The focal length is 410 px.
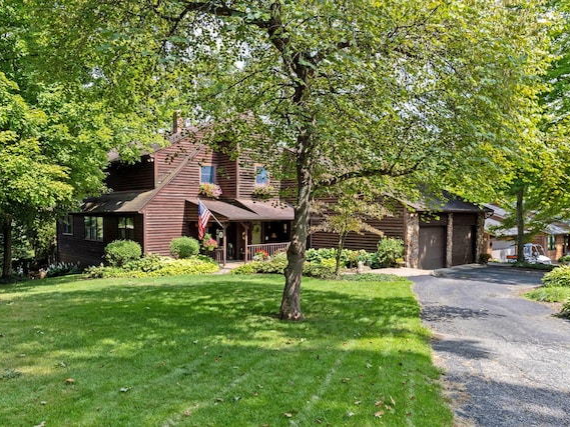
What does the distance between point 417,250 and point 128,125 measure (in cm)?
1485

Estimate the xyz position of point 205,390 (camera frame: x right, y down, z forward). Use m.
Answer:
(-0.92, 2.06, 4.77)

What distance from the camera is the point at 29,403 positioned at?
429 cm

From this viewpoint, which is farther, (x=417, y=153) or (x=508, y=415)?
(x=417, y=153)

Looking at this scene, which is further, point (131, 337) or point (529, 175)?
point (529, 175)

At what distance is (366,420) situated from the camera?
413cm

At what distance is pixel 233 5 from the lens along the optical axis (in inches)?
298

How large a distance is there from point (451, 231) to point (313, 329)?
57.2 ft

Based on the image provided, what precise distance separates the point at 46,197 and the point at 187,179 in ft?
29.6

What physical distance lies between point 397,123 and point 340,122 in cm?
118

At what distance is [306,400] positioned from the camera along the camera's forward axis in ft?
15.0

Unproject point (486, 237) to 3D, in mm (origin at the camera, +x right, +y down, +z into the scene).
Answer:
(14431, 1724, 29798)

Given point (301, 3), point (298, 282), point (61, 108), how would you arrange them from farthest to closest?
point (61, 108) > point (298, 282) > point (301, 3)

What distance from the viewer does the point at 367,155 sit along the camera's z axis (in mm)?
7470

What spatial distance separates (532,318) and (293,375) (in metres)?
7.26

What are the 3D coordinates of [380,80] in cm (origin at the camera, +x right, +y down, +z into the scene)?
(160, -224, 695)

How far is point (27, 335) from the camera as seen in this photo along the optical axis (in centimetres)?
721

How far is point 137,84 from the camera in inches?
350

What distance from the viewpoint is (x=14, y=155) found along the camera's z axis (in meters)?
12.8

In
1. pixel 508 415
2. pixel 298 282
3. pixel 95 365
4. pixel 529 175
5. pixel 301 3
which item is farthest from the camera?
pixel 529 175

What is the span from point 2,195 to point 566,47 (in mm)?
23445

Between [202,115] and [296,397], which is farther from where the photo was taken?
[202,115]

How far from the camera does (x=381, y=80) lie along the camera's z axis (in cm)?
702
